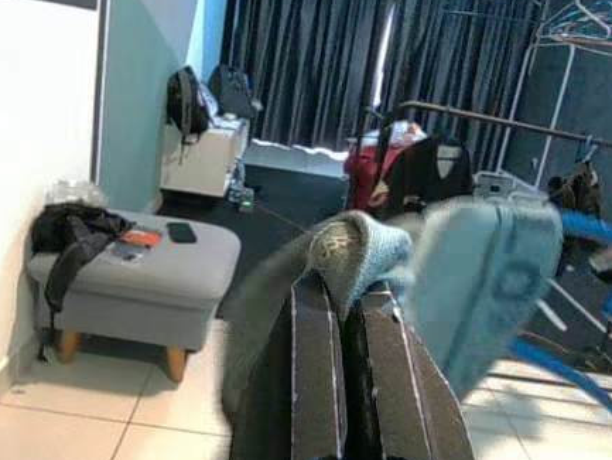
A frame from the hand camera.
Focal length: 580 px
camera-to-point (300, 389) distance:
7.1 cm
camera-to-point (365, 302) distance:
8.9 cm
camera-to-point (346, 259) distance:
9.4 cm
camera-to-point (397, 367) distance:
7.8 cm
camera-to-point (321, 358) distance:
7.6 cm
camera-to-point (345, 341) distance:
8.5 cm
